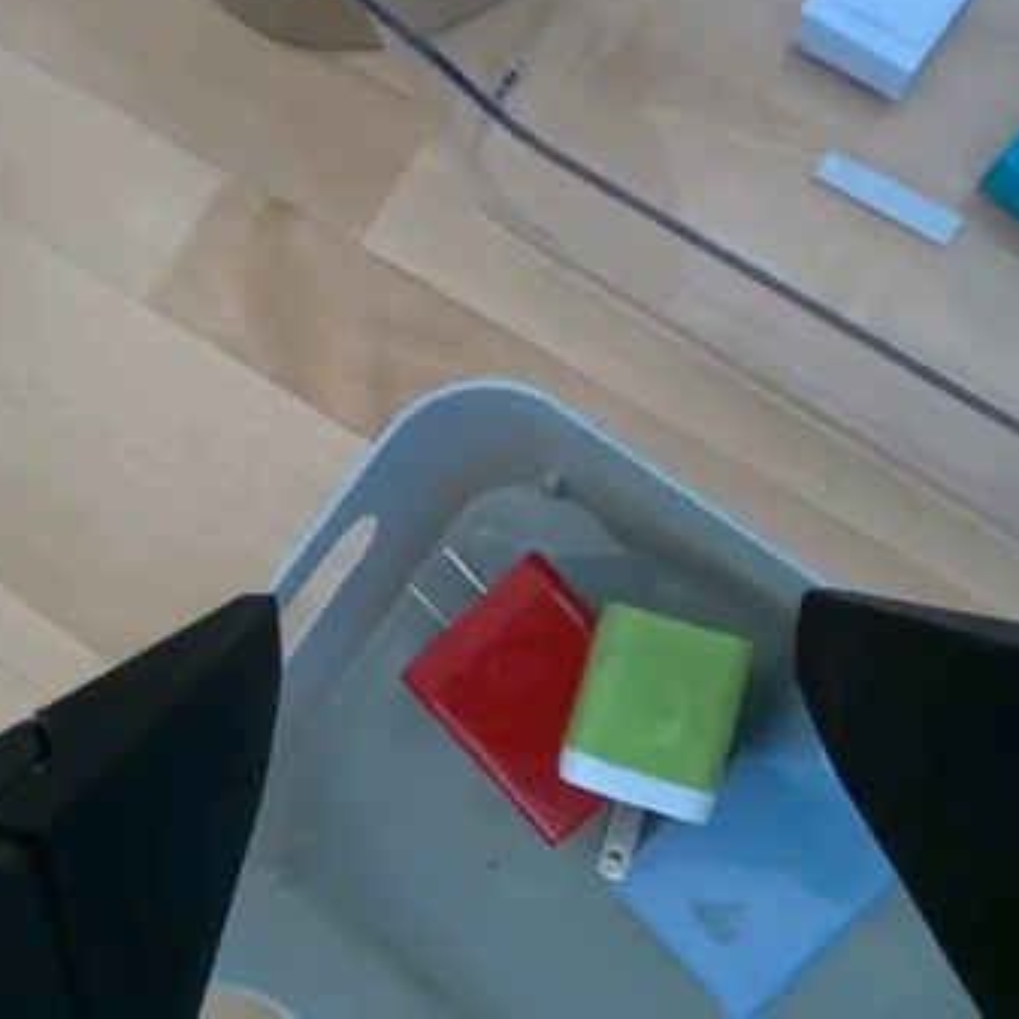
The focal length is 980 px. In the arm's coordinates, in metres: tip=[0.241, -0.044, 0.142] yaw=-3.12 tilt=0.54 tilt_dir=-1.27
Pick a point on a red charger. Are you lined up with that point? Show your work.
Red charger: pixel (494, 675)
Spot straight below the gripper: (588, 635)
Gap right in the picture ≈ -0.023 m
Gap up in the picture ≈ -0.011 m
Picture right, in the arm's axes = (cos(yaw), sin(yaw)) = (cos(-3.12), sin(-3.12)) = (-1.000, -0.022)
Picture up, in the arm's axes = (-sin(yaw), cos(yaw)) = (0.022, -1.000)
Move = gap right × picture right + gap up × picture up = -0.023 × (-1.000, -0.022) + (-0.011) × (0.022, -1.000) = (0.023, 0.012) m
Target = tip + move = (0.241, -0.044) + (0.023, 0.012) = (0.264, -0.032) m
Distance to move = √(0.023² + 0.012²) = 0.026 m
Lined up (within 0.02 m)? 0.026 ≥ 0.02, so no
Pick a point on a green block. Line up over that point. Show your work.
Green block: pixel (654, 718)
Spot straight below the gripper: (588, 635)
Gap right in the picture ≈ 0.014 m
Gap up in the picture ≈ -0.016 m
Picture right, in the arm's axes = (cos(yaw), sin(yaw)) = (cos(-3.12), sin(-3.12)) = (-1.000, -0.022)
Picture up, in the arm's axes = (-sin(yaw), cos(yaw)) = (0.022, -1.000)
Move = gap right × picture right + gap up × picture up = 0.014 × (-1.000, -0.022) + (-0.016) × (0.022, -1.000) = (-0.014, 0.016) m
Target = tip + move = (0.241, -0.044) + (-0.014, 0.016) = (0.227, -0.028) m
Distance to move = √((-0.014)² + 0.016²) = 0.021 m
Lined up before the move (within 0.02 m)? 0.021 ≥ 0.02, so no
